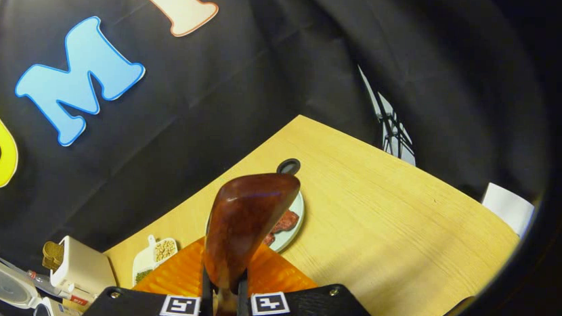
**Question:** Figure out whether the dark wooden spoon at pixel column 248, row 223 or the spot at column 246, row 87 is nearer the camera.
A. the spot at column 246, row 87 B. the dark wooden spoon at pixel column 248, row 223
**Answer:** B. the dark wooden spoon at pixel column 248, row 223

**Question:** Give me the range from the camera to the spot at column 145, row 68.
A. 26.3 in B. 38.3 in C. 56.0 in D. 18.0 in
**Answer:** D. 18.0 in

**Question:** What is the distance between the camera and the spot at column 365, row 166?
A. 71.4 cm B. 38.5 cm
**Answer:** B. 38.5 cm

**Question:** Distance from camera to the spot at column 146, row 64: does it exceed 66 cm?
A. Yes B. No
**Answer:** B. No

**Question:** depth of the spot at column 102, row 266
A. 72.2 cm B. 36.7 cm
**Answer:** B. 36.7 cm

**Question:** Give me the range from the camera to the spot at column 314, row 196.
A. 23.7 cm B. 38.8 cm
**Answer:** B. 38.8 cm

